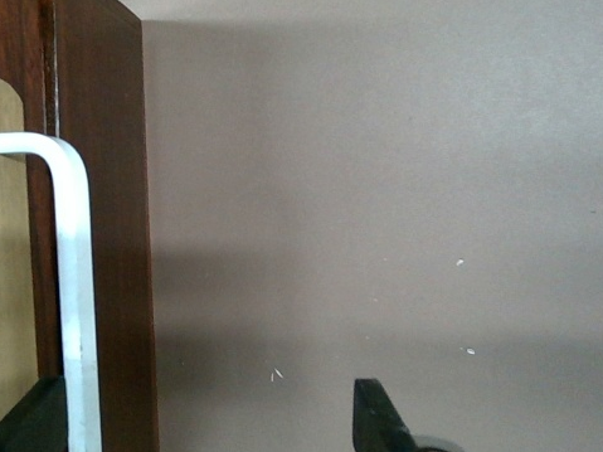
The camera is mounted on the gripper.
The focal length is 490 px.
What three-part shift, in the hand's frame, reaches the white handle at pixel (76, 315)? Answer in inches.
1.9 inches to the left / 1.0 inches up / 0.6 inches forward

